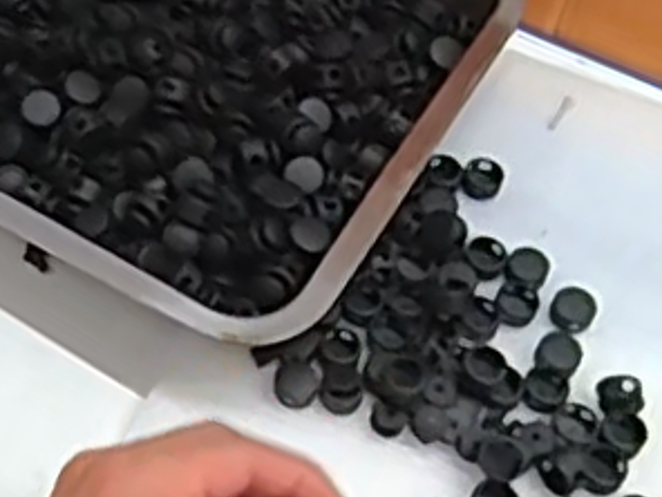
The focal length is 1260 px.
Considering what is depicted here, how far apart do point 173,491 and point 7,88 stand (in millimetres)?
213

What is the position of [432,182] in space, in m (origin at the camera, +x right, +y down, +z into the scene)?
(0.043, -0.029, 0.561)

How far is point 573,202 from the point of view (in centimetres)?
57.6

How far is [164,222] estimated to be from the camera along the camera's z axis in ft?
1.65

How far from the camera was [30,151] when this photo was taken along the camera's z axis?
1.688ft

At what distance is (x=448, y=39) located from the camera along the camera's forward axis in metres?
0.59

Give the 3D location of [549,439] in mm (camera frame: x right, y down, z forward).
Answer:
(80, 71, 500)

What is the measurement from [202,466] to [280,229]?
0.401ft

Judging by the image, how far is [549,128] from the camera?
595 millimetres

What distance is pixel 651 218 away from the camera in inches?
22.72

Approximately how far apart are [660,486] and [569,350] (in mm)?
60

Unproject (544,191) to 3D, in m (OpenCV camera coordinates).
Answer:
(0.092, -0.026, 0.575)

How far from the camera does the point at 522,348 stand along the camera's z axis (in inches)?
20.66

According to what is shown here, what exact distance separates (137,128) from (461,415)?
6.72 inches

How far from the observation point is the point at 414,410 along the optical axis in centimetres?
49.6

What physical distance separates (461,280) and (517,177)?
6.7 centimetres

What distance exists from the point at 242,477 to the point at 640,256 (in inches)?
8.92

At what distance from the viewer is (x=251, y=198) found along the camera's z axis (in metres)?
0.51
